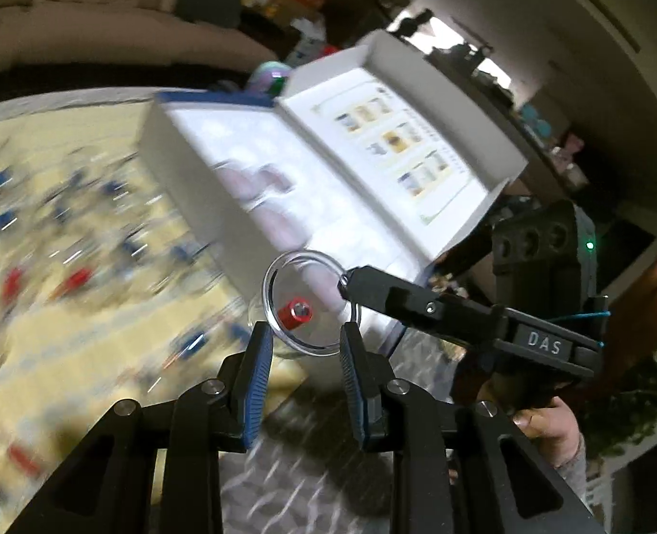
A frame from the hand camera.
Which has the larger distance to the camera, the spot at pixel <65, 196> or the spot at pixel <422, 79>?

the spot at pixel <422, 79>

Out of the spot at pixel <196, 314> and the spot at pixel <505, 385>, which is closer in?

the spot at pixel <505, 385>

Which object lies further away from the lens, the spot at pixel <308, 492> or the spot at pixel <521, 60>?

the spot at pixel <521, 60>

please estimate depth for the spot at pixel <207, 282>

0.315 meters

